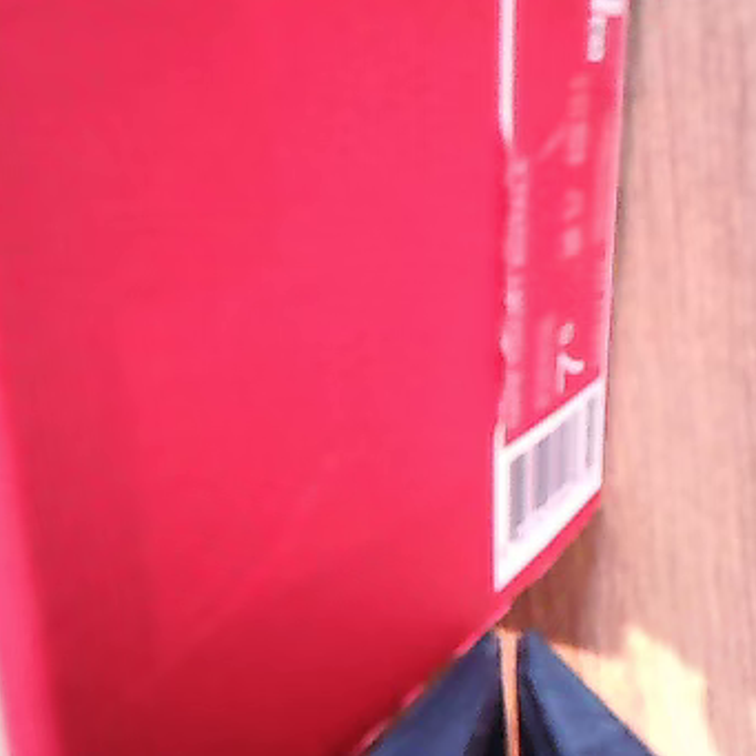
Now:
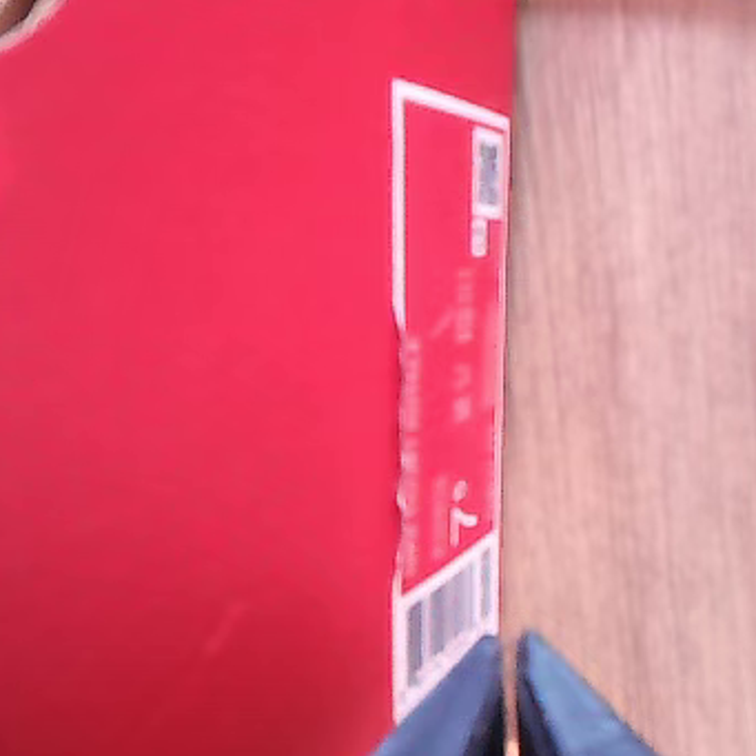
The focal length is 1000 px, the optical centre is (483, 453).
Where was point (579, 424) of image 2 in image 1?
[698, 218]
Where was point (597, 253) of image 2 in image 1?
[725, 11]
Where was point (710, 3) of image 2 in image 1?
out of view
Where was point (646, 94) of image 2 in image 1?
out of view
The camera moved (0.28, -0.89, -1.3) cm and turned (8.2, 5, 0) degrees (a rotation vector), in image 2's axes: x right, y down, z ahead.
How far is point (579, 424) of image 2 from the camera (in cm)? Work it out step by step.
In image 1: (698, 218)
Lens distortion: small
Corrected for the turn = (698, 218) rotated by (-8.2, -5, 0) degrees = (604, 367)
Disparity in y = 367 - 424 = -57 px
Pixels from centre = 367 - 453 = -86 px
Depth = (focal length · move down - pixels from centre · move ahead) / disparity = (1000 · (-0.89) - (-86) · (-1.3)) / (-57) = (-890 - 111.8) / (-57) = -1001.8 / (-57) = 17.6 cm
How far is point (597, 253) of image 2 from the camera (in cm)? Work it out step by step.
In image 1: (725, 11)
Lens distortion: small
Corrected for the turn = (725, 11) rotated by (-8.2, -5, 0) degrees = (625, 179)
Disparity in y = 179 - 253 = -74 px
Pixels from centre = 179 - 453 = -274 px
Depth = (focal length · move down - pixels from centre · move ahead) / disparity = (1000 · (-0.89) - (-274) · (-1.3)) / (-74) = (-890 - 356.2) / (-74) = -1246.2 / (-74) = 16.8 cm
